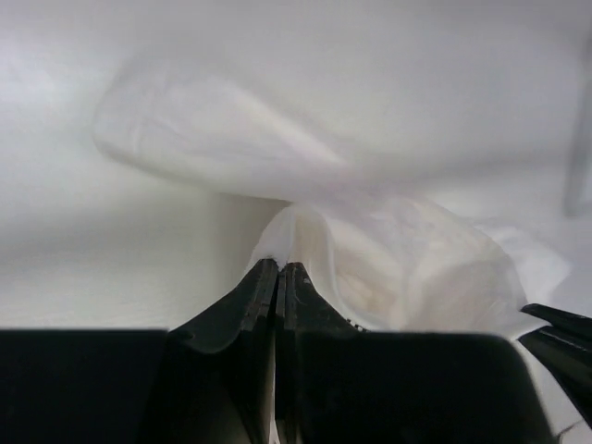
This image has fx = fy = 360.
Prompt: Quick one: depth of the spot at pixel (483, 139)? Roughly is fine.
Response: Looks like 35 cm.

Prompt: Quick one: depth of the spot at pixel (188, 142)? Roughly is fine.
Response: Looks like 24 cm.

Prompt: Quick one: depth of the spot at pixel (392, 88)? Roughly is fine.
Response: Looks like 30 cm.

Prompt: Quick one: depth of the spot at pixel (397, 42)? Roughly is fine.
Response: Looks like 29 cm.

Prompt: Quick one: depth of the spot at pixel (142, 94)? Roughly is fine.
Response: Looks like 22 cm.

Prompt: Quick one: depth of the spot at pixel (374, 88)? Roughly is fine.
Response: Looks like 29 cm.

